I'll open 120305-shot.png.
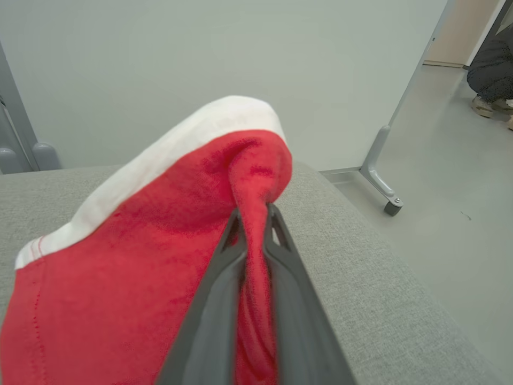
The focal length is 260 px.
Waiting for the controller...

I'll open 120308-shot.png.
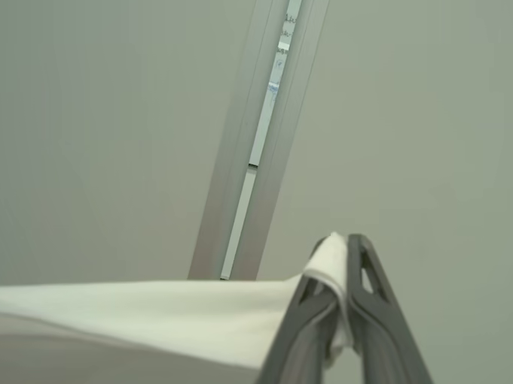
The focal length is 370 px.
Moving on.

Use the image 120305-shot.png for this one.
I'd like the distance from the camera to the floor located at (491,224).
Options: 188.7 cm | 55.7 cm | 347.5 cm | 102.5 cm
102.5 cm
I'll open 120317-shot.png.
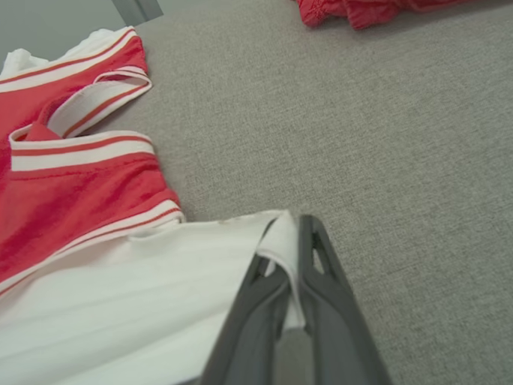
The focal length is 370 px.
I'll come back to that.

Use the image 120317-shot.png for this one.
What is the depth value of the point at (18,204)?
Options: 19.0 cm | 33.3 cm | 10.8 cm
19.0 cm
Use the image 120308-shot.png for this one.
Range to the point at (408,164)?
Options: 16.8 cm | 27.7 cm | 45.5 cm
45.5 cm
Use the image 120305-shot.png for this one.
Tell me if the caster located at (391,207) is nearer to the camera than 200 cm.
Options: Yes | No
Yes
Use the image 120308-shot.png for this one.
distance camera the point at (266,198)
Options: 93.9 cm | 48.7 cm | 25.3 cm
48.7 cm
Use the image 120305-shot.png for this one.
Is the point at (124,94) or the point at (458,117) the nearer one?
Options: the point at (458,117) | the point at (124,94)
the point at (124,94)
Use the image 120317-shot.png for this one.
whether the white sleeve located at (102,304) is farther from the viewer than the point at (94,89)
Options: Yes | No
No
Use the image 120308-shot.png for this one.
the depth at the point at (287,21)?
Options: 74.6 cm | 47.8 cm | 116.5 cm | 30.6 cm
47.8 cm
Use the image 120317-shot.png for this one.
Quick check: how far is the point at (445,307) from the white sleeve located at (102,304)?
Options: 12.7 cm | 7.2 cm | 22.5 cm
12.7 cm
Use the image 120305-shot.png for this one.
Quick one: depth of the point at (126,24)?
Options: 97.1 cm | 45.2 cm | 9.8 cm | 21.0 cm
45.2 cm
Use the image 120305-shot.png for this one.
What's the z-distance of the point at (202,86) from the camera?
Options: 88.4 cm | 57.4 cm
57.4 cm
